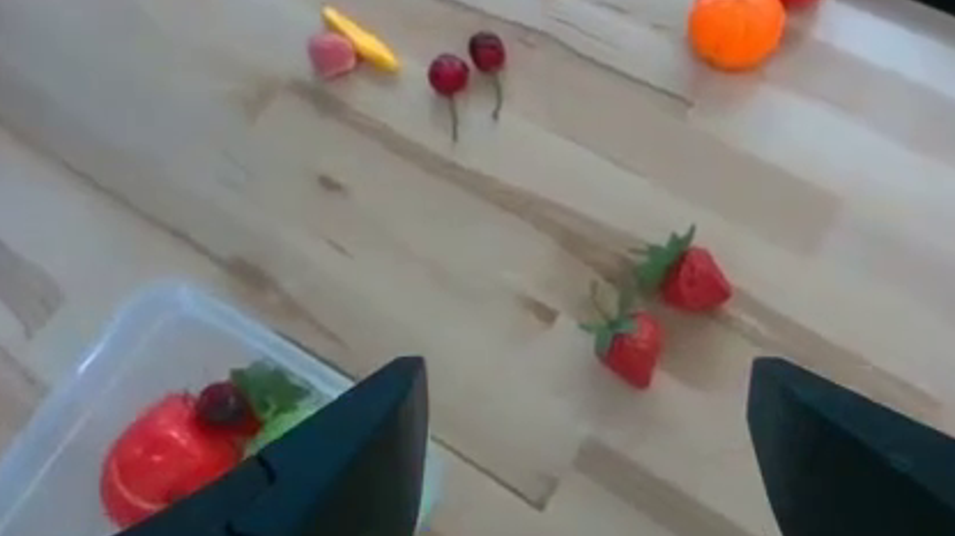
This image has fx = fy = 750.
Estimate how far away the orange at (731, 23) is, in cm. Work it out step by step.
Physical size ~ 5.2 cm
Edges: (689, 23), (785, 23)
Size in pixels = 785 - 689 = 96 px
Depth = focal length * physical size / size in pixels = 750 * 5.2 / 96 = 40.6 cm
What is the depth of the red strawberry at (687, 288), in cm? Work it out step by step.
Physical size ~ 3.8 cm
Edges: (660, 247), (703, 312)
Size in pixels = sqrt((703 - 660)**2 + (312 - 247)**2) = 78 px
Depth = focal length * physical size / size in pixels = 750 * 3.8 / 78 = 36.5 cm
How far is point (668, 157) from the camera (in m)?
0.414
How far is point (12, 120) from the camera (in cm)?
46.6
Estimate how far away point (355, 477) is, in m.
0.072
